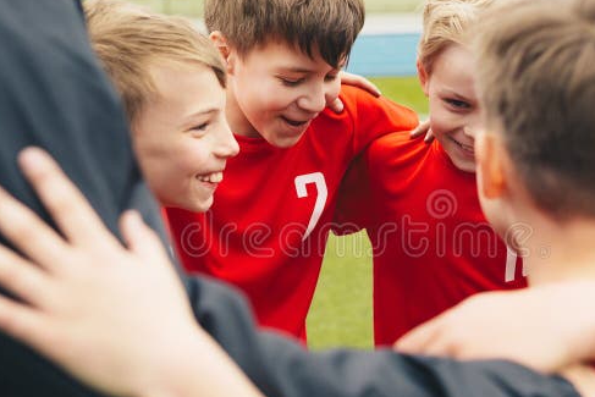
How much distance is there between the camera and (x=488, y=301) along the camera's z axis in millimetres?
1302

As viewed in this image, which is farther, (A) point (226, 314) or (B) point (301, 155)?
(B) point (301, 155)

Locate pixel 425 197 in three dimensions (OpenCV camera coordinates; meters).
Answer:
(0.37, 0.00, 2.70)

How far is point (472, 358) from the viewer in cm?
123

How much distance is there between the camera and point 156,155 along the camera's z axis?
227cm

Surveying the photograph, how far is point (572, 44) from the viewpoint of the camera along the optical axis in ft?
4.16

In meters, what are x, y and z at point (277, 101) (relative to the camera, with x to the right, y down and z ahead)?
(-0.05, -0.27, 2.66)

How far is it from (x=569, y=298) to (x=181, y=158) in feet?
4.06

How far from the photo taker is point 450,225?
265 cm

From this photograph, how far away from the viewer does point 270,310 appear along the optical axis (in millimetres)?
2765

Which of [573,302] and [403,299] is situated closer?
[573,302]

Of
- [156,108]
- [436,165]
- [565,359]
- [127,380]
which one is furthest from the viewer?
[436,165]

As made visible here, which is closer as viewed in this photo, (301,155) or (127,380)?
(127,380)

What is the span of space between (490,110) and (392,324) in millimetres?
1549

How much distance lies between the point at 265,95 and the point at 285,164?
0.22 metres

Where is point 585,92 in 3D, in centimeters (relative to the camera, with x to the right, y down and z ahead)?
(39, -14, 124)

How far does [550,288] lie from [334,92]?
162cm

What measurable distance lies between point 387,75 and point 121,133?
12311mm

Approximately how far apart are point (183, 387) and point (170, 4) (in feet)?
76.6

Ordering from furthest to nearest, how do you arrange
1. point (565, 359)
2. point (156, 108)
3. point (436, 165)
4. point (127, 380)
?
point (436, 165) > point (156, 108) > point (565, 359) > point (127, 380)

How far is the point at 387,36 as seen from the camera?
56.6 ft

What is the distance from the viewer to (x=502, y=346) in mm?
1218

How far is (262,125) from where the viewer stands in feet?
8.87
